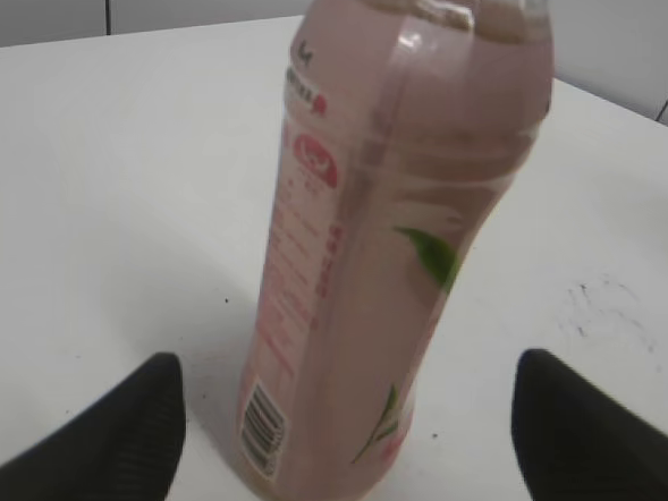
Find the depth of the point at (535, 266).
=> 32.8 centimeters
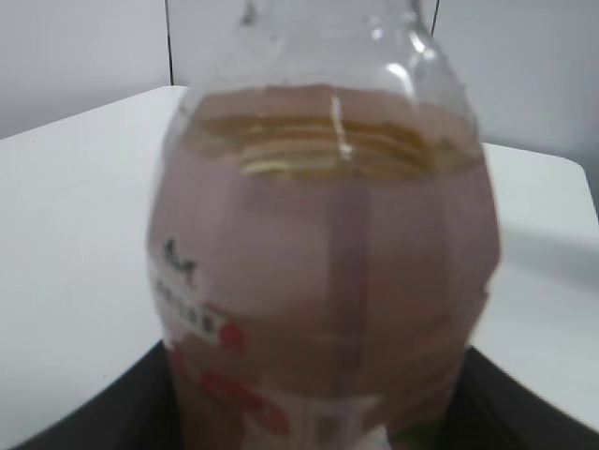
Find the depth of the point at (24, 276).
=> 26.0 centimeters
